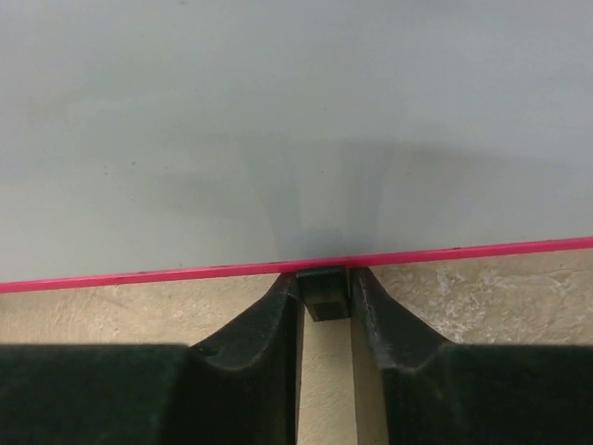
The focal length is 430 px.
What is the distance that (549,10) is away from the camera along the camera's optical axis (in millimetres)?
127

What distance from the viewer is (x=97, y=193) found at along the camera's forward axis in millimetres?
159

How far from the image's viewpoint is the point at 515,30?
5.09 inches

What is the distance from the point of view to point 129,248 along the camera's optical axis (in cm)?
16.2

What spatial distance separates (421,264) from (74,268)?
13.0 cm

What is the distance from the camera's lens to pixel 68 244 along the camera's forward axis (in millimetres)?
166

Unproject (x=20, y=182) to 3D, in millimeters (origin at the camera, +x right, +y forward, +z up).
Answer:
(-101, 164, 15)

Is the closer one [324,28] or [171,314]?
[324,28]

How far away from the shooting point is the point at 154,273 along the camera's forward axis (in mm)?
162

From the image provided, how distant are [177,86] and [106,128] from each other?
0.03m

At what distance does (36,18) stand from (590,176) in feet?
0.64

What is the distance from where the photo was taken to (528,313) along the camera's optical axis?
14.6cm

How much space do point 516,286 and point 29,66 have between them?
0.614 feet

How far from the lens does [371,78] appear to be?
13.8 cm

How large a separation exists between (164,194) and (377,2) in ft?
0.32

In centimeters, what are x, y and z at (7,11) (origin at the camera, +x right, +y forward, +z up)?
(-9.7, 15.1, 7.1)

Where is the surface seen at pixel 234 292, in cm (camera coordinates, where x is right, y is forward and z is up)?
(-2.3, 15.9, -2.6)

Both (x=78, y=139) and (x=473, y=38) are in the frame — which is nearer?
(x=473, y=38)

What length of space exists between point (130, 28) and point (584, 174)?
0.16 meters

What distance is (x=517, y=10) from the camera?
12.8 centimetres

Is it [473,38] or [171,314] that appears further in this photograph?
[171,314]
